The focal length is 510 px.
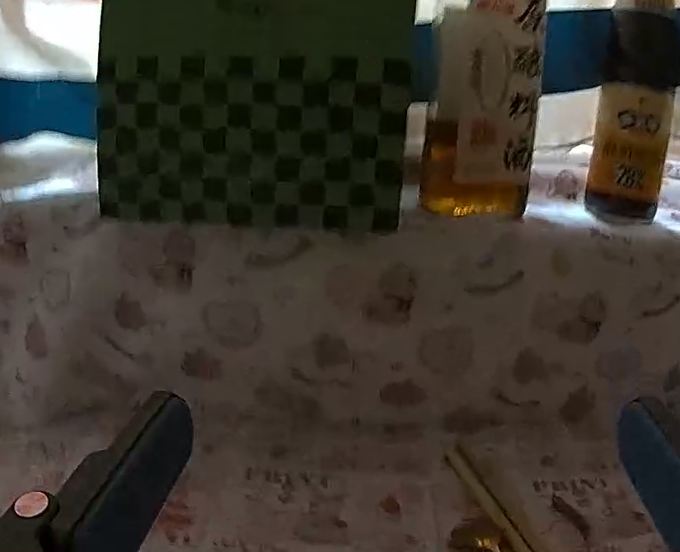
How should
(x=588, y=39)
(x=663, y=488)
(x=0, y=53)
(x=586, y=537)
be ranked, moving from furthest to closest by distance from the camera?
1. (x=588, y=39)
2. (x=0, y=53)
3. (x=586, y=537)
4. (x=663, y=488)

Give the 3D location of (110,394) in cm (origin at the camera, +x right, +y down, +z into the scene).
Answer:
(-16.8, 8.6, 33.4)

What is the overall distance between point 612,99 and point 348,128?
0.680 feet

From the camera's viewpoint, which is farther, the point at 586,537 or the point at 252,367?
the point at 252,367

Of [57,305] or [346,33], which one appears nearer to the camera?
[346,33]

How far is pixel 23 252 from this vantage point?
12.07 inches

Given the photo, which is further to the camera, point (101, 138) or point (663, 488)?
point (101, 138)

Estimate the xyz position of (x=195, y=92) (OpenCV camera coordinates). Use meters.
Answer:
(-0.078, -0.095, 0.248)

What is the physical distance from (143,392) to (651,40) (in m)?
0.44

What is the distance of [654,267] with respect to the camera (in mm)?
301

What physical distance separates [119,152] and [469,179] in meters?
0.21

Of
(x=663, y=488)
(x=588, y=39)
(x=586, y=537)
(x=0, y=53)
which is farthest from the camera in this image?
(x=588, y=39)

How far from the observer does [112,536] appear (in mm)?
73

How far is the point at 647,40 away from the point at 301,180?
0.27m

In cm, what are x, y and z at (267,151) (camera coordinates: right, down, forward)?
(-3.9, -6.5, 26.0)

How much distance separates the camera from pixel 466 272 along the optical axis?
0.30 metres

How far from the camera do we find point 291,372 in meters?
0.32

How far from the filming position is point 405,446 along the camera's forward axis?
32.3cm

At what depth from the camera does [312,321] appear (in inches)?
12.17

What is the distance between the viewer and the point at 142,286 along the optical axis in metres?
0.30

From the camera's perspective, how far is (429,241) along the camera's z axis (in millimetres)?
296

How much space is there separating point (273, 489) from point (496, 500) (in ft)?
0.43

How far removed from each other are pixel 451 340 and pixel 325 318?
81 mm
